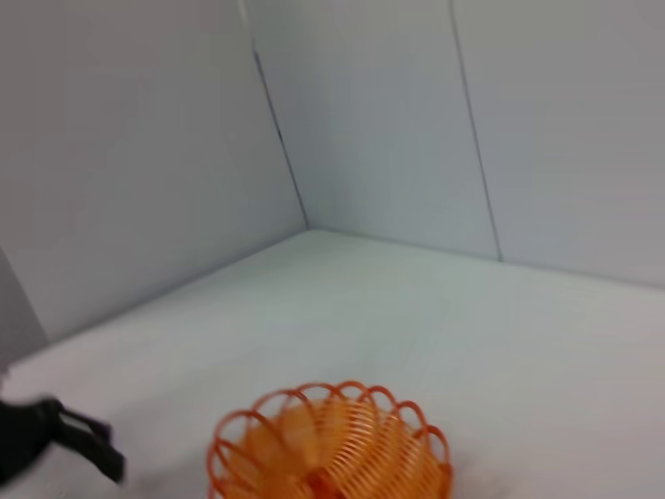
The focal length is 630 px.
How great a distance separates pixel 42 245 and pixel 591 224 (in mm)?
638

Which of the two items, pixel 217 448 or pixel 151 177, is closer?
pixel 217 448

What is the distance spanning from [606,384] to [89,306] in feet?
2.144

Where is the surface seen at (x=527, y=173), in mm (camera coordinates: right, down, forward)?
(168, -70, 564)

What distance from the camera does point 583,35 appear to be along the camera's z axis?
1.537 feet

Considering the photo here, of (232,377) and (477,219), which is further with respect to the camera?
(477,219)

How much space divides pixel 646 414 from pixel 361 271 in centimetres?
39.7

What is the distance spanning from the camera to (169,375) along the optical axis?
0.612 m

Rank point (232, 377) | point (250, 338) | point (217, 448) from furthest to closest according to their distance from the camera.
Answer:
point (250, 338), point (232, 377), point (217, 448)

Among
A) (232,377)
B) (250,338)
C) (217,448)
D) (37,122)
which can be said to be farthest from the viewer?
(37,122)

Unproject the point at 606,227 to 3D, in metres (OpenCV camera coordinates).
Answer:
(0.219, -0.020, 0.520)

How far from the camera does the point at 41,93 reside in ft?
2.522

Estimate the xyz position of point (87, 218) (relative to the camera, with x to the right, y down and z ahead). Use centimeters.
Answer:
(-32.3, -4.1, 81.4)

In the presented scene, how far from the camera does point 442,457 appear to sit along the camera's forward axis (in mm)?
385

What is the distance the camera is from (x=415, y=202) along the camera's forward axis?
0.722 m

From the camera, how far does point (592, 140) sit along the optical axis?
49.6 cm

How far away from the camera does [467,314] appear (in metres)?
0.552

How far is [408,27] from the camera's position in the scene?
61.7 cm

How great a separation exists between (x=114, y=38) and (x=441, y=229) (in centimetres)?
47.6

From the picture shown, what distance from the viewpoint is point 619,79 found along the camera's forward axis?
458mm

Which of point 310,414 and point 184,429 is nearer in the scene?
point 310,414

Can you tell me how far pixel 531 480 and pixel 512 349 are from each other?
14.1 cm

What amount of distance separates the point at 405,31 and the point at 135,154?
40.3 cm
